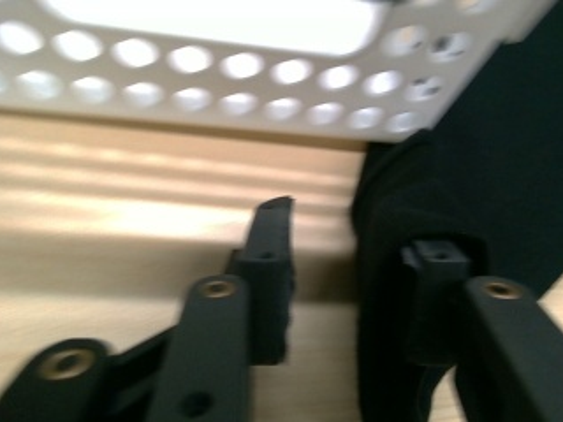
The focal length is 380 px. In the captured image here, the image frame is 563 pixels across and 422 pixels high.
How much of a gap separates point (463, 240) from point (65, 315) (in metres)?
0.121

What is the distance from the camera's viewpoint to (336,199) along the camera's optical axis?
16.2 cm

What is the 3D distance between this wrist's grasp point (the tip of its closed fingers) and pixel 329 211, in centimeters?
4.7

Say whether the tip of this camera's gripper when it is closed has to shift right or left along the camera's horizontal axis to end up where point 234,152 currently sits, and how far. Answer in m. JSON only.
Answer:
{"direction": "left", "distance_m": 0.036}

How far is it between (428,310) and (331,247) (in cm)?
7.8

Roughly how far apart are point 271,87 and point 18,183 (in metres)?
0.099

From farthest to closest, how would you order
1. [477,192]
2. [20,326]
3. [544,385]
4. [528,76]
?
[528,76] > [477,192] > [20,326] > [544,385]

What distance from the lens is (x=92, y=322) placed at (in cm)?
12.6

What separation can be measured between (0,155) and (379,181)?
144mm

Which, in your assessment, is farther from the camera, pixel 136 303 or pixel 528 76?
pixel 528 76

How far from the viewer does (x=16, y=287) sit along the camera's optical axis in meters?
0.128

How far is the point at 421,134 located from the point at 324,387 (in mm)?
110

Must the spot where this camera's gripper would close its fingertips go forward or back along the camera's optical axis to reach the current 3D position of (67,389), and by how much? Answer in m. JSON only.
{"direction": "back", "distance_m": 0.059}

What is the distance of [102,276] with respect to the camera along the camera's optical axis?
133 mm

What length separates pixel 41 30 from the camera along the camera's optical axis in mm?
126

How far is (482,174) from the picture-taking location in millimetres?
176

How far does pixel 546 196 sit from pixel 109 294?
0.195 meters

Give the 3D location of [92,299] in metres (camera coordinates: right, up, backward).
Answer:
(-0.062, -0.029, -0.129)

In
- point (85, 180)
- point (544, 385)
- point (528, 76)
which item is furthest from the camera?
point (528, 76)

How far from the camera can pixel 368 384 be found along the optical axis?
0.324 feet

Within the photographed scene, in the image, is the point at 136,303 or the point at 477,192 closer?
the point at 136,303

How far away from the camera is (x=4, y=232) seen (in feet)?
0.444

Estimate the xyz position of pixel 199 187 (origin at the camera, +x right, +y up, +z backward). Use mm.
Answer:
(-32, 9, -155)

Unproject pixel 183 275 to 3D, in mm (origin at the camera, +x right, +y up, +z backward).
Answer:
(-34, -23, -138)

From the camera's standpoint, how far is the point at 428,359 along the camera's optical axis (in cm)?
7.7

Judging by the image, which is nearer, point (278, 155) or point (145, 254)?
point (145, 254)

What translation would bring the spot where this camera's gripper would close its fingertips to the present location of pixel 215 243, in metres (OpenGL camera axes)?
(-0.041, -0.005, -0.032)
